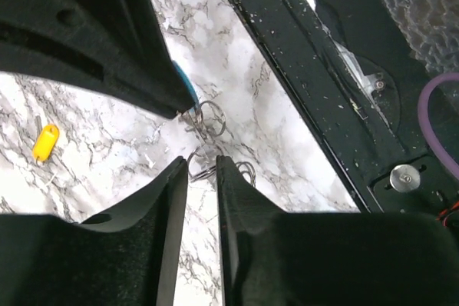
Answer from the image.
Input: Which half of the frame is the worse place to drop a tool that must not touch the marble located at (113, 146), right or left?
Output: Left.
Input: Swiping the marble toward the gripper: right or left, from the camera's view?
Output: Right.
